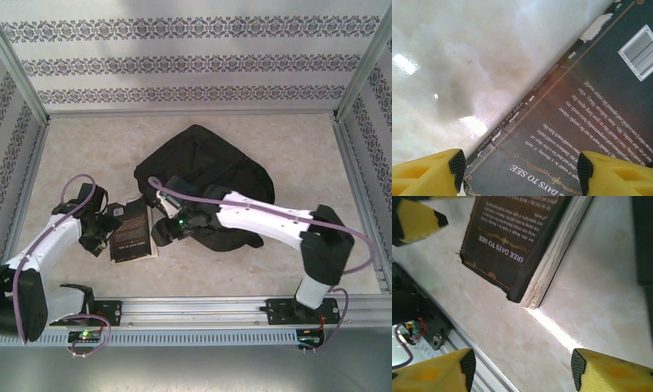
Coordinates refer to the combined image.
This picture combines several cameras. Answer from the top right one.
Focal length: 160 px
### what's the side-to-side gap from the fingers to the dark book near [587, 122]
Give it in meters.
Right by 0.054 m.

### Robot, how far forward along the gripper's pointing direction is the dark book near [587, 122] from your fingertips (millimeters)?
39 mm.

